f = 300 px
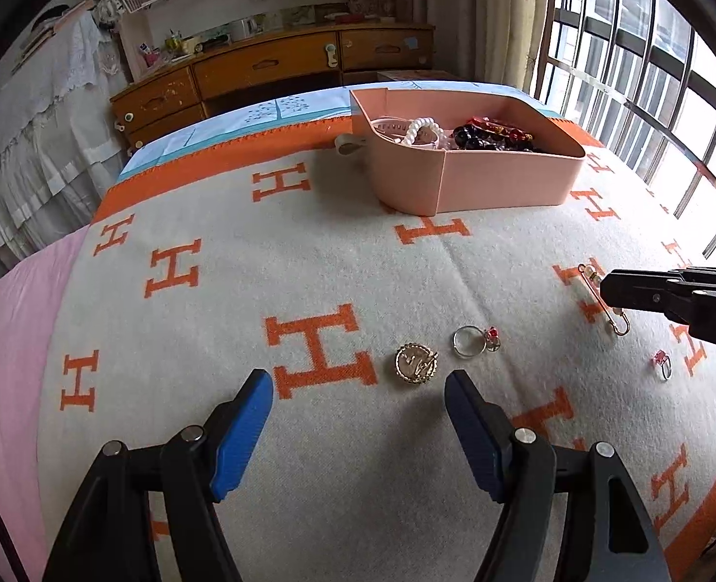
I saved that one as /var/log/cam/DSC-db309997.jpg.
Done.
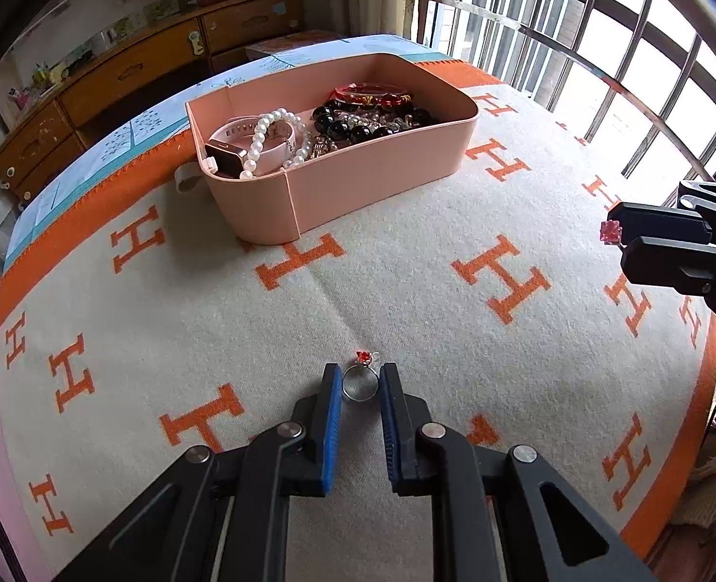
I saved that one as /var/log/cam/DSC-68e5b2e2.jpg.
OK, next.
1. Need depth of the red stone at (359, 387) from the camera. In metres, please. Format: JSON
{"value_m": 0.127}
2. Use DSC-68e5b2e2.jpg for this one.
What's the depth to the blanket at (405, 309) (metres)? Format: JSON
{"value_m": 0.145}
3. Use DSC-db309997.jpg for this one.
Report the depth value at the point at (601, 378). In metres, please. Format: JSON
{"value_m": 0.116}
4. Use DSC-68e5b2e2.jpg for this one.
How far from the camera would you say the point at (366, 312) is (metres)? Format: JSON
{"value_m": 0.144}
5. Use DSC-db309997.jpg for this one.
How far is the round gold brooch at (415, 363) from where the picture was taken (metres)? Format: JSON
{"value_m": 0.129}
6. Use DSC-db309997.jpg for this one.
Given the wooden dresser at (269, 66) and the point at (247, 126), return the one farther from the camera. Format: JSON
{"value": "wooden dresser at (269, 66)"}
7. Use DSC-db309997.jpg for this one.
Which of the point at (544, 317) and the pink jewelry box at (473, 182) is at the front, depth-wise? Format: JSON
{"value": "point at (544, 317)"}
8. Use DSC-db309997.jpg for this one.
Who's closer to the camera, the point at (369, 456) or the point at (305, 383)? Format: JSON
{"value": "point at (369, 456)"}
